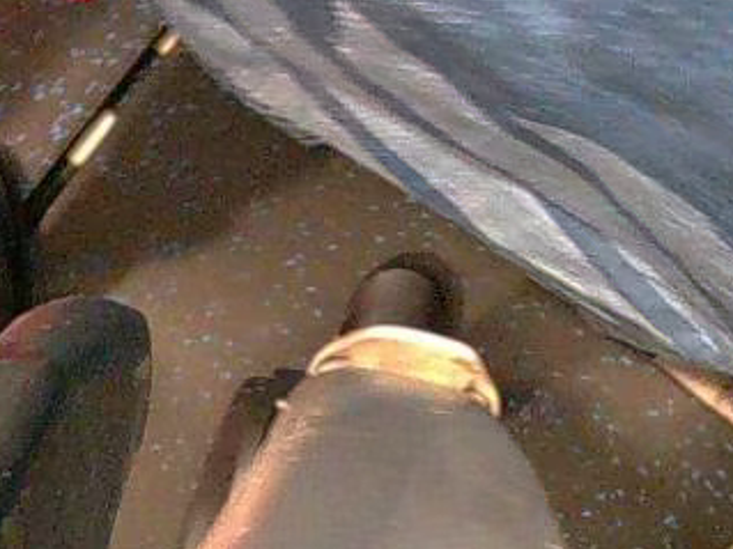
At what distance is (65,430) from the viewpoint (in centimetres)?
7.4

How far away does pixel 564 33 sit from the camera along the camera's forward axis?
161 millimetres

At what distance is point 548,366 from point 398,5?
0.435m

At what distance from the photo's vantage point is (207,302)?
618mm

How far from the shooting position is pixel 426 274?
0.592 meters

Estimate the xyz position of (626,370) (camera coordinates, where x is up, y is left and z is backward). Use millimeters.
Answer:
(-59, -162, -592)

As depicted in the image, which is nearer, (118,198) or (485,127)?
(485,127)

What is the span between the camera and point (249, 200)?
60.5 centimetres

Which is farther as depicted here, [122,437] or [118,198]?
[118,198]

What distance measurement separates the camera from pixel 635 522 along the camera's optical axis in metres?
0.603

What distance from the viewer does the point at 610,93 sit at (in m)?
0.173

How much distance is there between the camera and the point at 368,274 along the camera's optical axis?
0.595 m

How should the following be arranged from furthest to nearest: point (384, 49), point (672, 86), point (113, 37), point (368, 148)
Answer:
point (113, 37), point (368, 148), point (384, 49), point (672, 86)

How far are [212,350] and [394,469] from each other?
463 mm

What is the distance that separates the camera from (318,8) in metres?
0.222

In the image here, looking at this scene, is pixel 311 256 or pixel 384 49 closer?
pixel 384 49

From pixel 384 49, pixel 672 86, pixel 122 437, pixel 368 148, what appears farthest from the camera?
pixel 368 148

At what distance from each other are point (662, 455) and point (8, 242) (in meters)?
0.443

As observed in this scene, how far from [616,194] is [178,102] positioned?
1.406 feet

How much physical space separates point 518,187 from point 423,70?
8.4 cm

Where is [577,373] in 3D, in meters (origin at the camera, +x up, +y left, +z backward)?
(-0.061, -0.132, -0.594)

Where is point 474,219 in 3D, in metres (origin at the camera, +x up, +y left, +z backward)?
(0.020, -0.038, -0.332)

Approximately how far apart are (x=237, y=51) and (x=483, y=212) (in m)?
0.099
